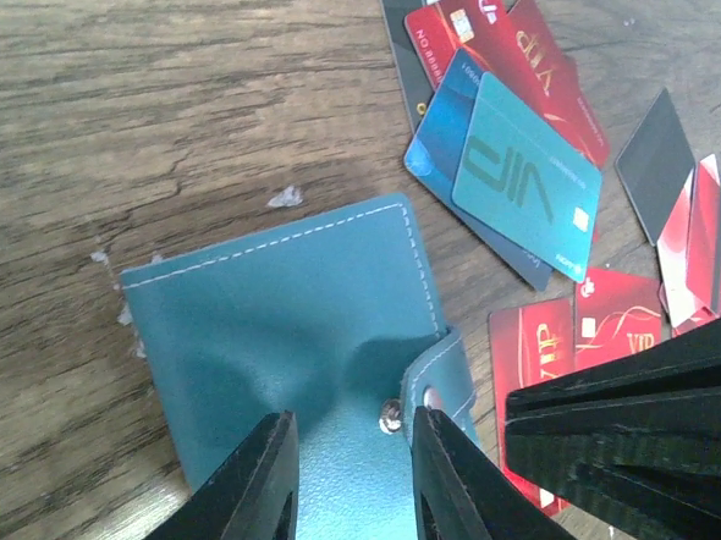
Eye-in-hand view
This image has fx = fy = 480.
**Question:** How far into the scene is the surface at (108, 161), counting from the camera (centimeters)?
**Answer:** 10.2

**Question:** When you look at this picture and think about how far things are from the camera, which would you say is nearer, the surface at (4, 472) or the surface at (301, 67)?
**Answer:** surface at (4, 472)

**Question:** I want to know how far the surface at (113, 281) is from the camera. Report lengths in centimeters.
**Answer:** 10.2

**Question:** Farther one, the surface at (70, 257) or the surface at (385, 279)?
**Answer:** surface at (385, 279)

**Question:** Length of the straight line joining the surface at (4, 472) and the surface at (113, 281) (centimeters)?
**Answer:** 4.1

